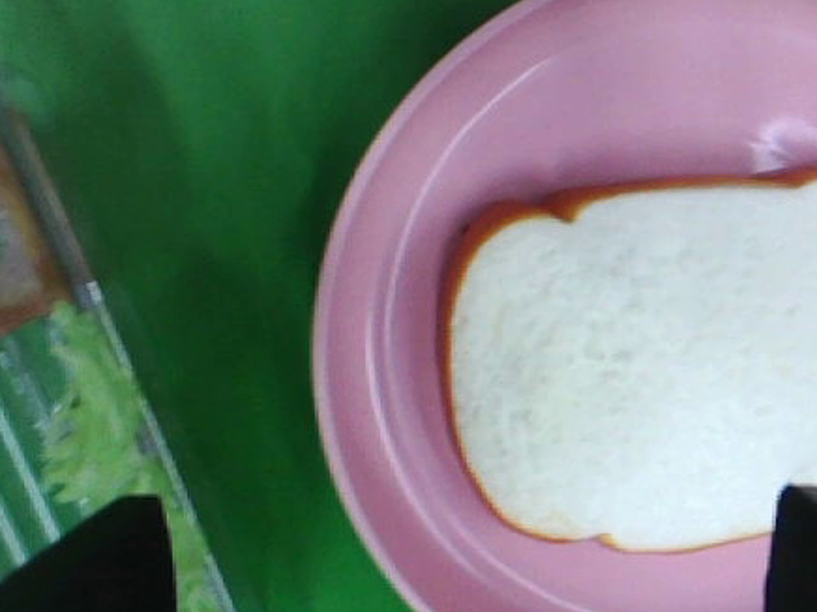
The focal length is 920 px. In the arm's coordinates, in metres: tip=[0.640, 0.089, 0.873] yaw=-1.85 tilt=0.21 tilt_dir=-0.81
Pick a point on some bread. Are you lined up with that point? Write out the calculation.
Bread: pixel (666, 352)
Where the gripper would land: (406, 341)
Gap right in the image ≈ 0.068 m
Gap up in the image ≈ 0.000 m
Image right, in the arm's axes = (cos(yaw), sin(yaw)) = (cos(-1.85), sin(-1.85)) = (-0.276, -0.961)
Image up, in the arm's axes = (-sin(yaw), cos(yaw)) = (0.961, -0.276)
Move = gap right · image right + gap up · image up = 0.068 · (-0.276, -0.961) + 0.000 · (0.961, -0.276) = (-0.019, -0.065) m
Target = tip + move = (0.640, 0.089) + (-0.019, -0.065) = (0.621, 0.024) m
Length of the move = √((-0.019)² + (-0.065)²) = 0.068 m
Lined up (within 0.02 m)? 0.068 ≥ 0.02, so no
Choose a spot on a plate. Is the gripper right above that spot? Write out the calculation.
Plate: pixel (716, 58)
Where the gripper would land: (406, 341)
Gap right in the image ≈ 0.082 m
Gap up in the image ≈ 0.076 m
Image right, in the arm's axes = (cos(yaw), sin(yaw)) = (cos(-1.85), sin(-1.85)) = (-0.276, -0.961)
Image up, in the arm's axes = (-sin(yaw), cos(yaw)) = (0.961, -0.276)
Move = gap right · image right + gap up · image up = 0.082 · (-0.276, -0.961) + 0.076 · (0.961, -0.276) = (0.050, -0.100) m
Target = tip + move = (0.640, 0.089) + (0.050, -0.100) = (0.690, -0.011) m
Length of the move = √(0.050² + (-0.100)²) = 0.112 m
Lined up (within 0.02 m)? 0.112 ≥ 0.02, so no
